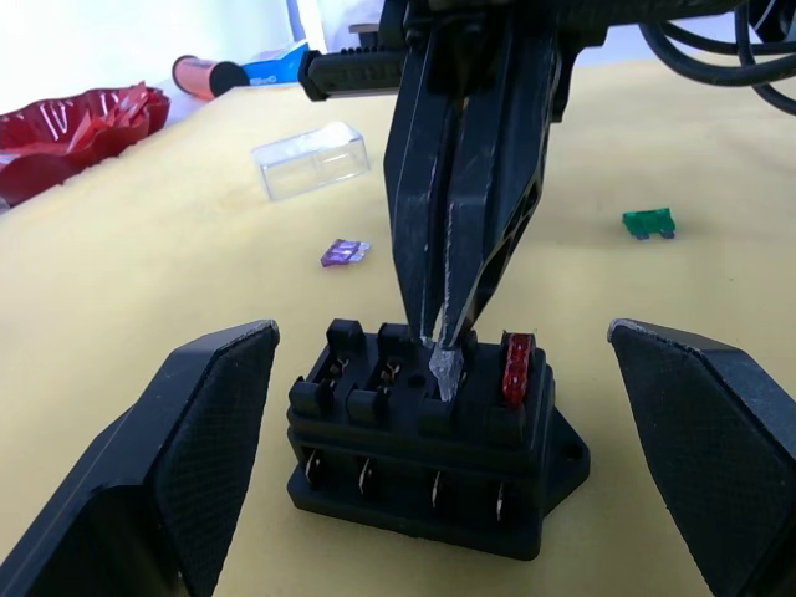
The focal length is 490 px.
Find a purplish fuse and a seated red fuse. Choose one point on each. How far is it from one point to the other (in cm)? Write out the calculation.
Purplish fuse: at (345, 251), depth ≈ 23.0 cm
Seated red fuse: at (518, 370), depth ≈ 10.7 cm
Offset in the image plane ≈ 6.1 cm
Depth offset = 23.0 − 10.7 = 12.3 cm
Straight-line distance = √(offset in the image plane² + depth offset²) = √(6.1² + 12.3²) = 13.7 cm
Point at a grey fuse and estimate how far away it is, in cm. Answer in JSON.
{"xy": [444, 370], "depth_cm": 10.9}
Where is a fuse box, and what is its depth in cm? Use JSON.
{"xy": [429, 437], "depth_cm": 10.9}
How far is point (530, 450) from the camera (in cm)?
10.3
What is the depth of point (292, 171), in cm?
31.2
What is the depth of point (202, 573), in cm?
6.6
